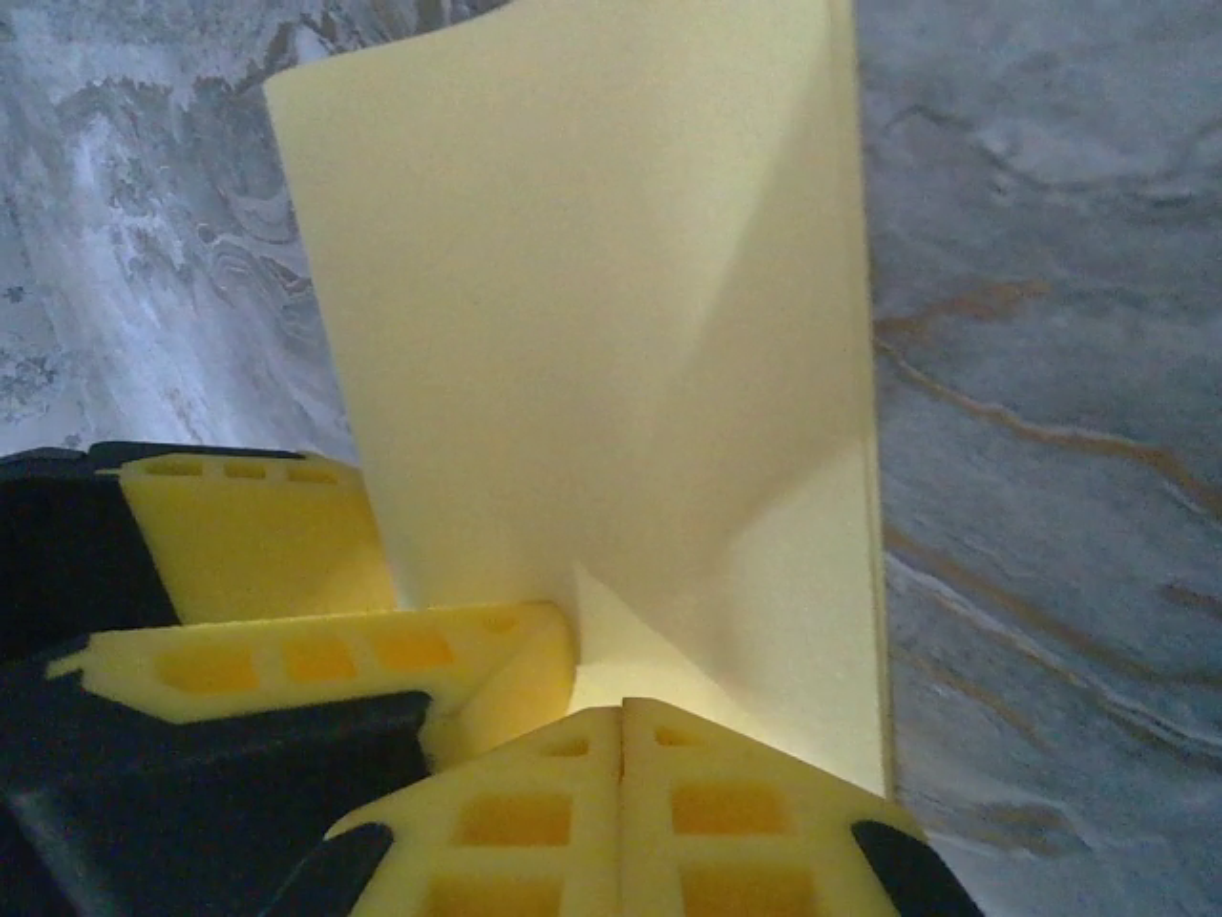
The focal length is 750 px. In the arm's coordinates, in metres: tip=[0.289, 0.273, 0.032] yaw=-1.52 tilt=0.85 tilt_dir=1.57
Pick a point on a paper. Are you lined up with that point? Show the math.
Paper: pixel (579, 211)
Spot straight below the gripper: (713, 680)
Offset right in the picture ≈ -0.023 m
Offset up in the picture ≈ 0.061 m
Picture right, in the arm's axes = (cos(yaw), sin(yaw)) = (cos(-1.52), sin(-1.52)) = (0.051, -0.999)
Picture up, in the arm's axes = (-sin(yaw), cos(yaw)) = (0.999, 0.051)
Move = offset right × picture right + offset up × picture up = -0.023 × (0.051, -0.999) + 0.061 × (0.999, 0.051) = (0.060, 0.026) m
Target = tip + move = (0.289, 0.273) + (0.060, 0.026) = (0.349, 0.299) m
Distance to move = √(0.060² + 0.026²) = 0.065 m
Lined up (within 0.02 m)? 0.065 ≥ 0.02, so no
